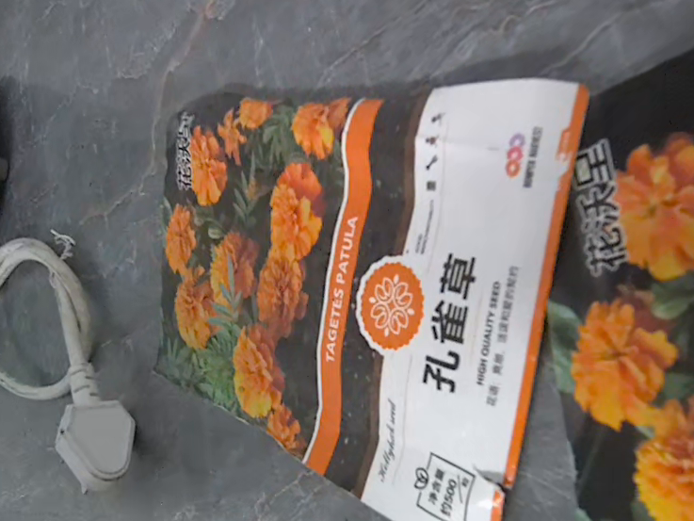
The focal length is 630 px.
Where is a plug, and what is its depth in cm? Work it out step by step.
Pixel: (96, 427)
Edges: (57, 439), (131, 450)
Apparent size = √((131 - 57)² + (450 - 439)²) = 75 px
Actual size ≈ 3.1 cm
Distance = focal length × actual size / apparent size = 630 × 3.1 / 75 = 26.0 cm
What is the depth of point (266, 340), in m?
0.223
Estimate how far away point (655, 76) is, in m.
0.131
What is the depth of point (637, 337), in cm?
13.6
